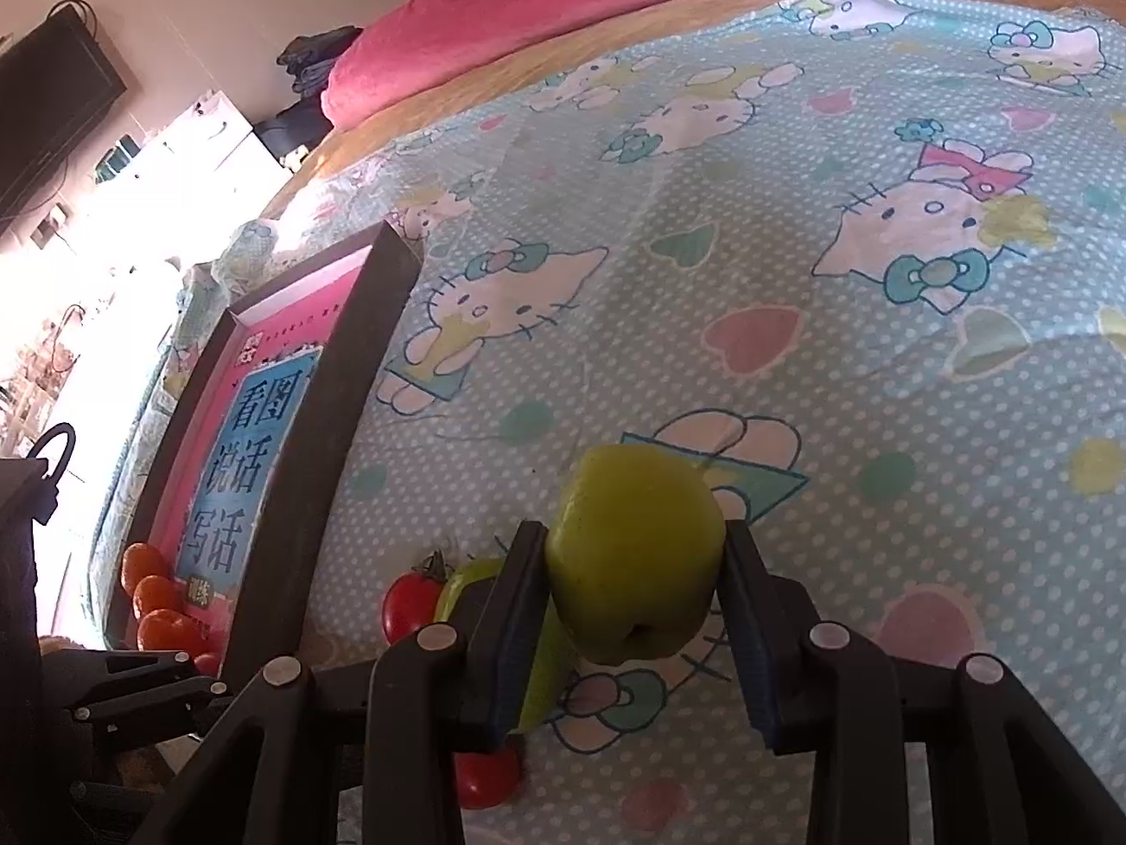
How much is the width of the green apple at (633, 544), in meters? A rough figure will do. around 0.04 meters
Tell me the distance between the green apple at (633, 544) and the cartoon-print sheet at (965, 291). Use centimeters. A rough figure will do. around 15 centimeters
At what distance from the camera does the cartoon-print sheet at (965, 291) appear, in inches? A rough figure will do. around 6 inches
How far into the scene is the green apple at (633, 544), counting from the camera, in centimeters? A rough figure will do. around 10 centimeters
